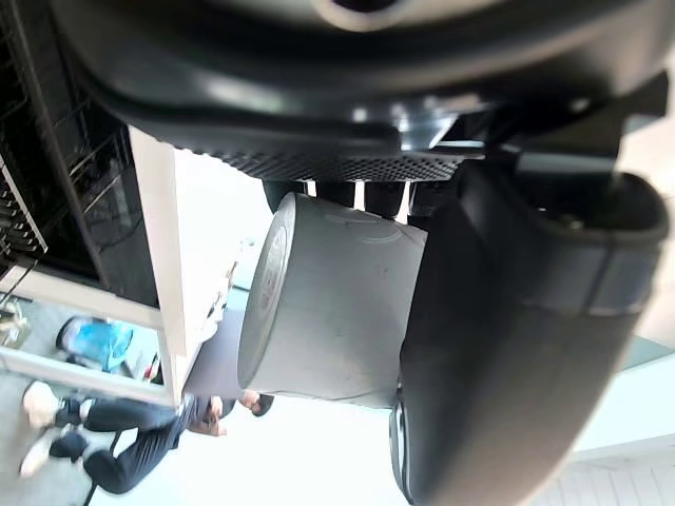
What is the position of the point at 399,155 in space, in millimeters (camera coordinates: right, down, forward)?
(9, -22, 62)

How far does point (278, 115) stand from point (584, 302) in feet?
0.17

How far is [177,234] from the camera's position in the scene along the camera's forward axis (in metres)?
0.41

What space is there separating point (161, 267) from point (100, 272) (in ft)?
0.66

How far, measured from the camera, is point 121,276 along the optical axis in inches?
22.63

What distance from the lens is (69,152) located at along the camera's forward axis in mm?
375

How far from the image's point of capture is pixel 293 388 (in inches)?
3.59

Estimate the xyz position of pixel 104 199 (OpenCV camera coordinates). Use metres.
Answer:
(-0.339, -0.094, 0.433)

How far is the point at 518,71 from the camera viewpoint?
1.65 inches

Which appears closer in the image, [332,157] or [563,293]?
[563,293]

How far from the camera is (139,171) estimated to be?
0.33 m

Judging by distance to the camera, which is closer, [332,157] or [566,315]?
[566,315]

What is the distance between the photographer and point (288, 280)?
0.274 ft

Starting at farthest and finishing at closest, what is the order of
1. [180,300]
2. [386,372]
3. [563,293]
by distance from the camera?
[180,300]
[386,372]
[563,293]

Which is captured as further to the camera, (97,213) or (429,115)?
(97,213)

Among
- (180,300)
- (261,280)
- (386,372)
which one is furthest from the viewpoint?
(180,300)

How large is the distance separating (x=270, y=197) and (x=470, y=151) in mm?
80

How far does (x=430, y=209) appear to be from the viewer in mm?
122

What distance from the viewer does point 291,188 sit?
4.50 inches

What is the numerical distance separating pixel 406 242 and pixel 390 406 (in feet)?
0.16

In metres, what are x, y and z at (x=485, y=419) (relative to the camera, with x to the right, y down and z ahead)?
(0.023, 0.026, 0.054)

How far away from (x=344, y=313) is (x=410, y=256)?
0.03 m

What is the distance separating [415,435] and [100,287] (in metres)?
0.75
